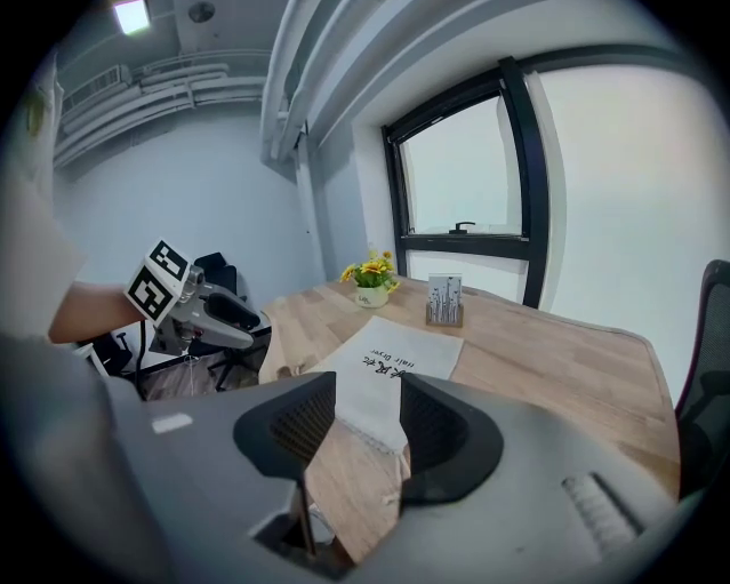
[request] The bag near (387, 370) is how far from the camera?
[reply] 0.331m from the camera.
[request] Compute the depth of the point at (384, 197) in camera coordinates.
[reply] It's 1.135m away.
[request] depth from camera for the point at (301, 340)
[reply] Roughly 0.491m from the viewpoint.
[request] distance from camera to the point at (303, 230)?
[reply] The camera is 1.890m from the point at (303, 230).
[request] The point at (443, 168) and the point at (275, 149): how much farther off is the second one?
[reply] Roughly 0.504m.
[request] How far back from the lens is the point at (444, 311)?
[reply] Around 0.448m.
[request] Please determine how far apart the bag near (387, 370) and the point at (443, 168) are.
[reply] The distance is about 1.105m.
